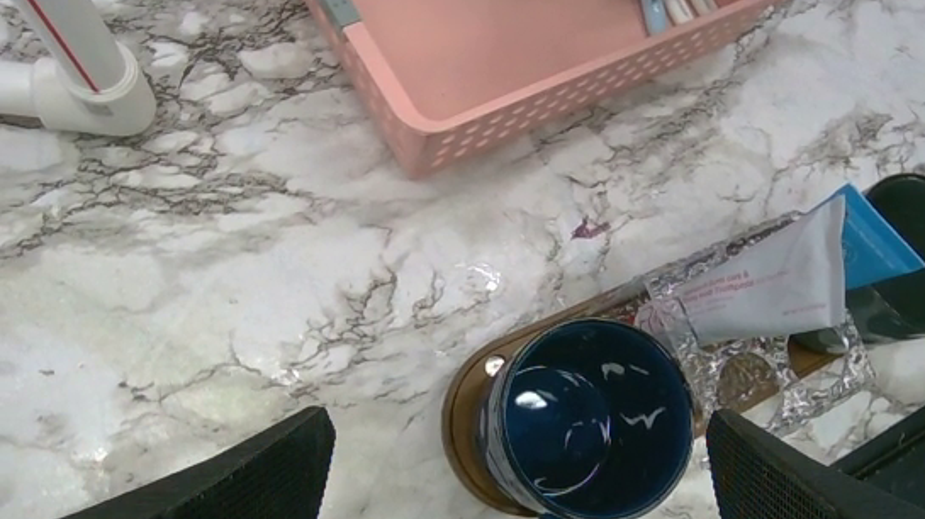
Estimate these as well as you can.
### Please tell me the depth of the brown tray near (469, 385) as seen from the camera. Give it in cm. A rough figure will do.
36

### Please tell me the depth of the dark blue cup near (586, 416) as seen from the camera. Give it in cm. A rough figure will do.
36

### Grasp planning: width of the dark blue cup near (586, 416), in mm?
87

